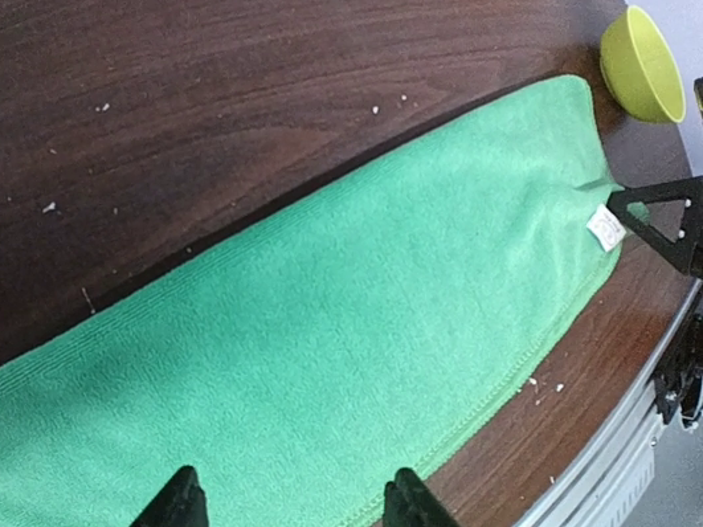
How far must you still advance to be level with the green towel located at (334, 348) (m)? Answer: 0.094 meters
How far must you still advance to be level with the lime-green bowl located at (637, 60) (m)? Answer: 0.238 meters
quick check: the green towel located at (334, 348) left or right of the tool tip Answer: right
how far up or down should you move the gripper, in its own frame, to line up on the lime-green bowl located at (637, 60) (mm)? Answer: 126 millimeters up
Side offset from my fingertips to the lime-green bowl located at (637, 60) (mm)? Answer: 273 millimeters right
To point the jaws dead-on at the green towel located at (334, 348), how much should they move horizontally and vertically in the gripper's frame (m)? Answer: 0.017 meters right and 0.027 meters down
